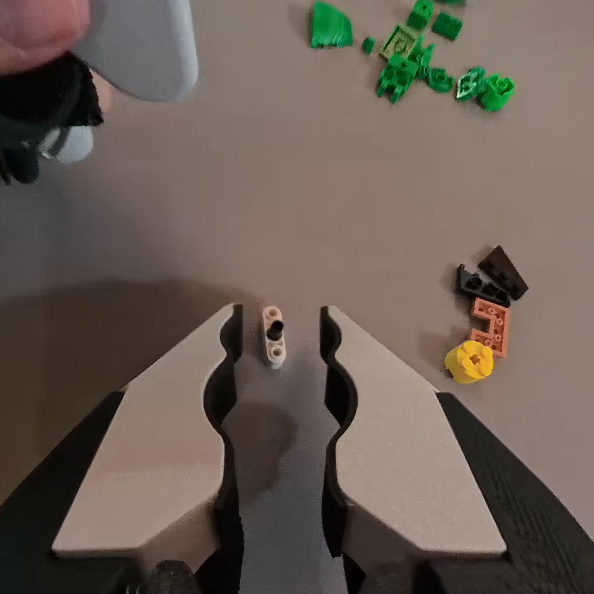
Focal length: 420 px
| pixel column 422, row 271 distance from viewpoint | 20cm |
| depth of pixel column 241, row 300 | 17cm |
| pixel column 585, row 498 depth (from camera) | 16cm |
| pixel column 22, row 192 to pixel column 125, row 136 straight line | 5cm |
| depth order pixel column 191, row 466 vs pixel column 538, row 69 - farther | Pixel column 538, row 69 |
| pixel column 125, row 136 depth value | 20cm |
